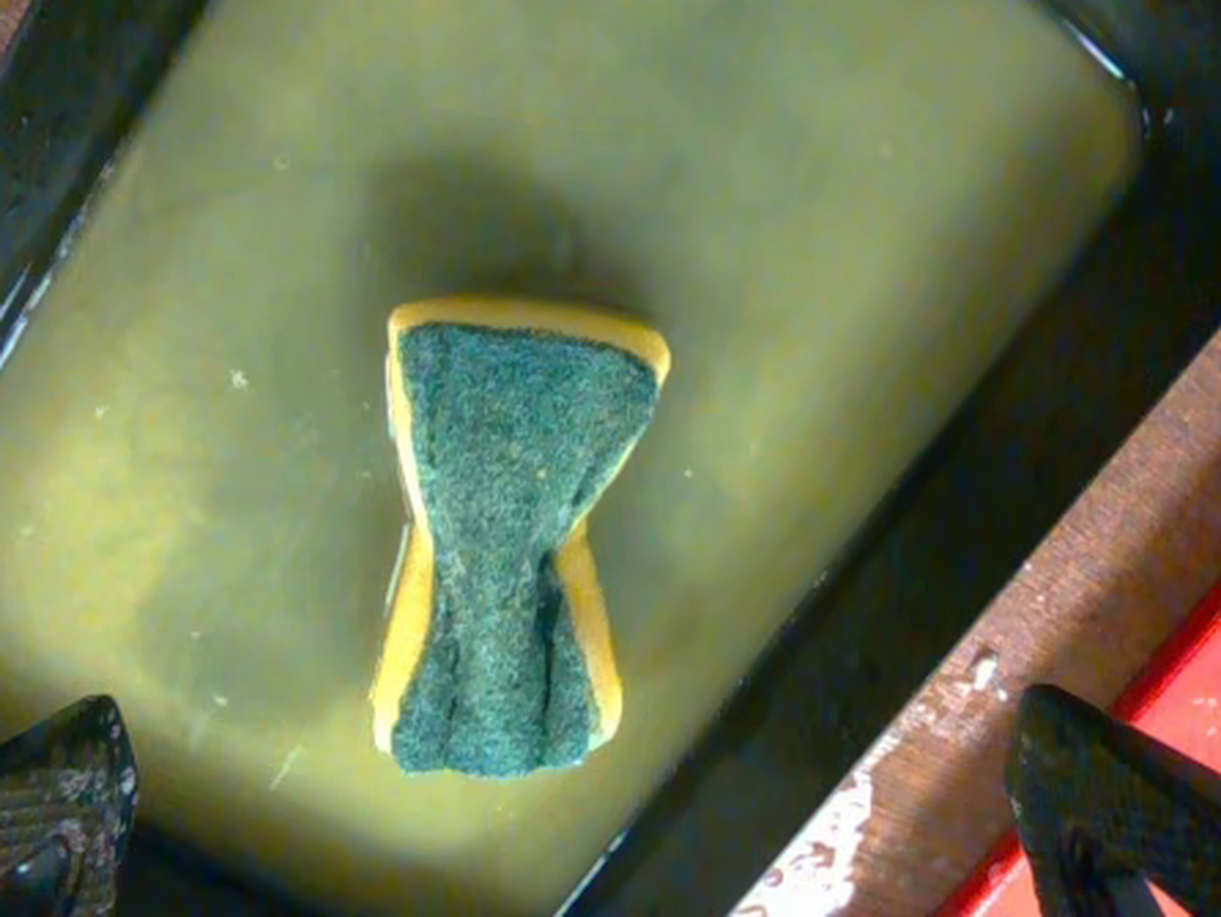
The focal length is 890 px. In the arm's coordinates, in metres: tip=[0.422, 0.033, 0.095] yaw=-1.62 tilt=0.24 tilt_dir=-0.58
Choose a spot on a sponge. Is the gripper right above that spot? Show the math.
Sponge: at (524, 379)
Going straight down, the gripper lands at: (522, 507)
Gap right in the picture ≈ 0.000 m
Gap up in the picture ≈ 0.025 m
Picture right, in the arm's axes = (cos(yaw), sin(yaw)) = (cos(-1.62), sin(-1.62)) = (-0.049, -0.999)
Picture up, in the arm's axes = (-sin(yaw), cos(yaw)) = (0.999, -0.049)
Move = gap right * picture right + gap up * picture up = 0.000 * (-0.049, -0.999) + 0.025 * (0.999, -0.049) = (0.025, -0.001) m
Target = tip + move = (0.422, 0.033) + (0.025, -0.001) = (0.447, 0.032) m
Length of the move = sqrt(0.025^2 + (-0.001)^2) = 0.025 m
Lined up (within 0.02 m)? 0.025 >= 0.02, so no
